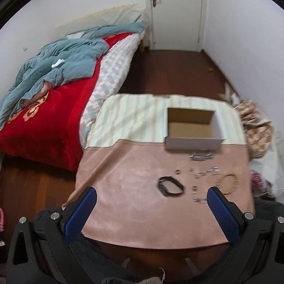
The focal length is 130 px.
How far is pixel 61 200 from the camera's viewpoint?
2.509ft

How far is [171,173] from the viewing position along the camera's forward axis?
1.230 ft

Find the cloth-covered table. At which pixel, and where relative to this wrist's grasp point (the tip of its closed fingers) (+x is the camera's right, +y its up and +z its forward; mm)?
[128,196], offset (-47, -112, 222)

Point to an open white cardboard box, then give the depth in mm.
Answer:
(193,129), 448 mm

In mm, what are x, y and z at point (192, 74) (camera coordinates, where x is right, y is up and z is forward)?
(610, 858, 1432)

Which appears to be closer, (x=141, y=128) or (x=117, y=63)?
(x=141, y=128)

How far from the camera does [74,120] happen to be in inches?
18.36

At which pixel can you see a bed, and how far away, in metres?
(47,113), 0.505 metres

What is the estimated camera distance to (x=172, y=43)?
1.83m

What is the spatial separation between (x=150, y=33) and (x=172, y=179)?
2347 millimetres

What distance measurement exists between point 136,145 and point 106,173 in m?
0.13

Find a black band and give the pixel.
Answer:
[171, 186]

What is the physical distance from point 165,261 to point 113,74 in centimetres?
111.5

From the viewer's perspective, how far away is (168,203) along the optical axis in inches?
13.00

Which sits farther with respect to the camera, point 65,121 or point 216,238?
point 65,121

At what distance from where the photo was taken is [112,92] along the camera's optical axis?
0.63 meters

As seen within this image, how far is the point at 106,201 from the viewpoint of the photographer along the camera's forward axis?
1.139 feet

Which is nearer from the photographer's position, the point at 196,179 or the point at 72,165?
the point at 196,179

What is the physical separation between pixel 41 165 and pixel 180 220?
1176 mm

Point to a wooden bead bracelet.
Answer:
[227, 183]

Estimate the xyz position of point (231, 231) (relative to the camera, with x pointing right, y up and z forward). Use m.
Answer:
(0.057, -0.059, 0.058)

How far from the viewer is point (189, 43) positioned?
176.8cm
